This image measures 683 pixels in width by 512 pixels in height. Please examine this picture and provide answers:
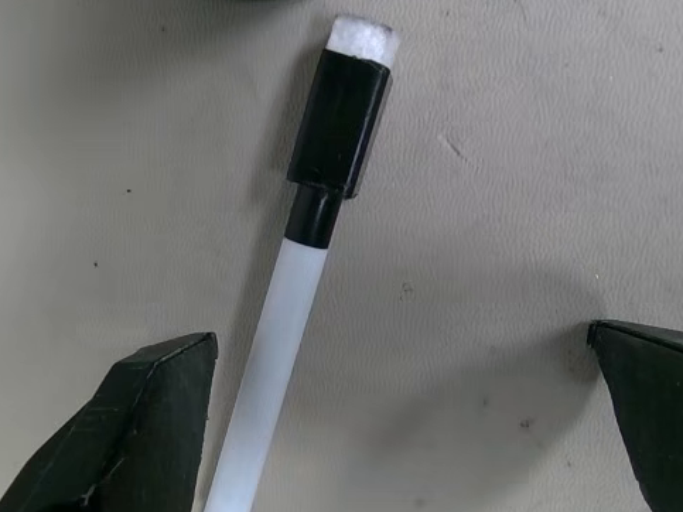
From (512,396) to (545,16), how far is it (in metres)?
0.070

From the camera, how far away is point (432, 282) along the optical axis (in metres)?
0.106

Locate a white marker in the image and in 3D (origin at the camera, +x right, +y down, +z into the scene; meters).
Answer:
(294, 321), at (-0.009, 0.012, 0.105)

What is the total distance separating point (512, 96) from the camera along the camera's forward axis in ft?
0.325

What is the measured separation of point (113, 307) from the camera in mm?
117

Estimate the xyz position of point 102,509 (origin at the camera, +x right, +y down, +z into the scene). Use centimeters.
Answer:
(-2.6, 2.8, 6.0)

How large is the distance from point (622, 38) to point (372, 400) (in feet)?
0.264

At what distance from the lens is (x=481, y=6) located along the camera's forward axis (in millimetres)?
97

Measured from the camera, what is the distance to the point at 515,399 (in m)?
0.108

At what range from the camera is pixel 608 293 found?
10.2 centimetres

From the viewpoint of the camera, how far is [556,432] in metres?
0.108

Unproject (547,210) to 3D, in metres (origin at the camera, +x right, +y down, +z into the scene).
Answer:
(0.038, -0.008, 0.101)

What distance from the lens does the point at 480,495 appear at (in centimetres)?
11.3

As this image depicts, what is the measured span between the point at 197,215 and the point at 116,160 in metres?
0.019

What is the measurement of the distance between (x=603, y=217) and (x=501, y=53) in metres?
0.035
